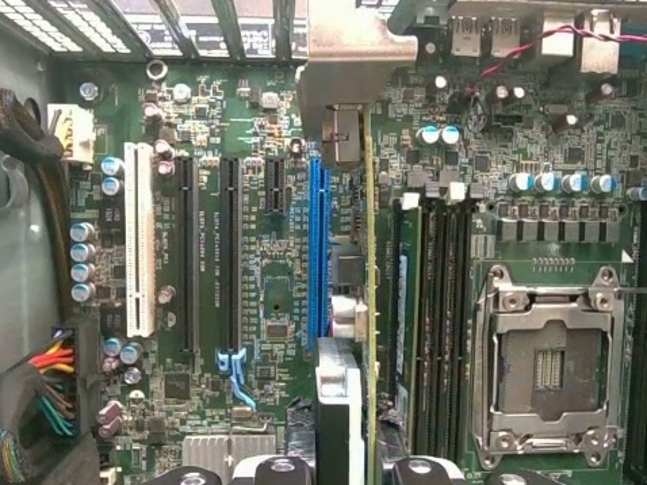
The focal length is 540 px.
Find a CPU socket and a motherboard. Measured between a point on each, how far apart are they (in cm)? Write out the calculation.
CPU socket: at (550, 342), depth ~ 26.2 cm
Motherboard: at (525, 187), depth ~ 25.0 cm
Gap across the image ~ 7.6 cm
Depth gap = 26.2 - 25.0 = 1.2 cm
Straight-line distance = sqrt(gap across the image**2 + depth gap**2) = sqrt(7.6**2 + 1.2**2) = 7.7 cm
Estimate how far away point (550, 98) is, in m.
0.25
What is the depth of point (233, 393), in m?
0.26
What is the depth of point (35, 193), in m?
0.23
